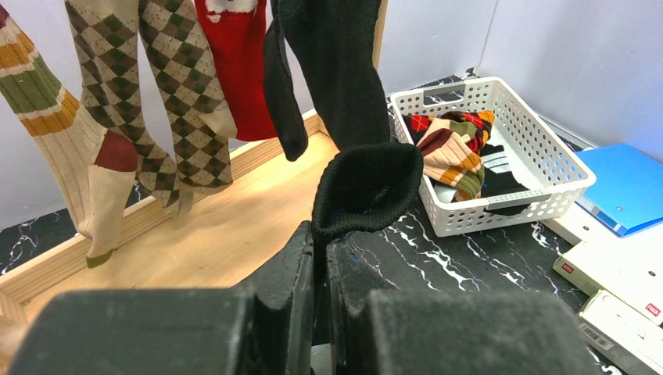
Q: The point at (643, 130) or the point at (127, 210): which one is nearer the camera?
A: point at (127, 210)
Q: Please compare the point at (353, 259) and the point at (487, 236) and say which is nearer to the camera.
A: point at (353, 259)
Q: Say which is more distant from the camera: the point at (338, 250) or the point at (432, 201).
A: point at (432, 201)
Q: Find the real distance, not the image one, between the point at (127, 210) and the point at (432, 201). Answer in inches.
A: 17.3
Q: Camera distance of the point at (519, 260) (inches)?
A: 18.6
